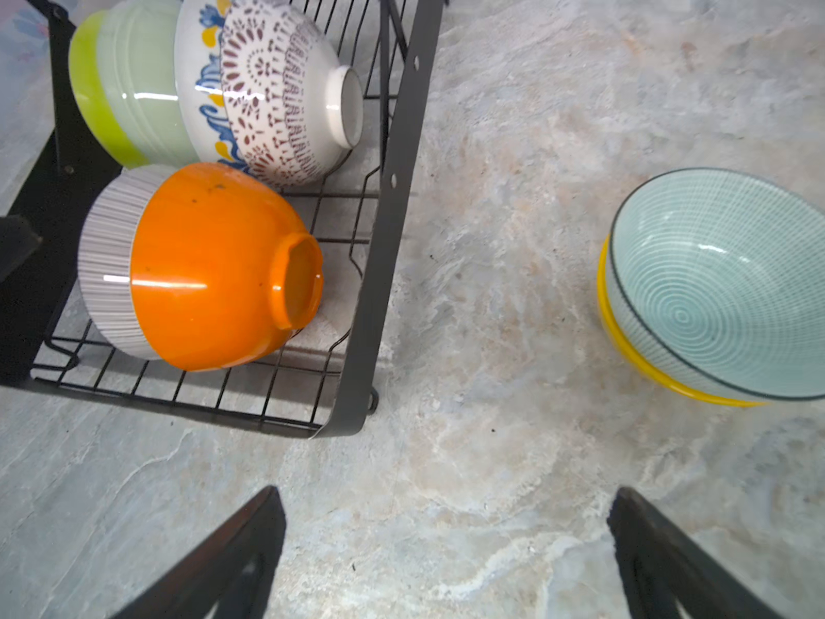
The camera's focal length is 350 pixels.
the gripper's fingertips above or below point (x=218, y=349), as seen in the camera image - Below.
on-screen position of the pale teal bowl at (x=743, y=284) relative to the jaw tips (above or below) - Above.
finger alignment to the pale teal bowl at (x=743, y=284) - Right 16.2 cm; up 1.3 cm.
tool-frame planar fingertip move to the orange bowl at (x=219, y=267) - Left 12.1 cm; up 2.5 cm.
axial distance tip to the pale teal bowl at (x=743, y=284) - 11.7 cm.
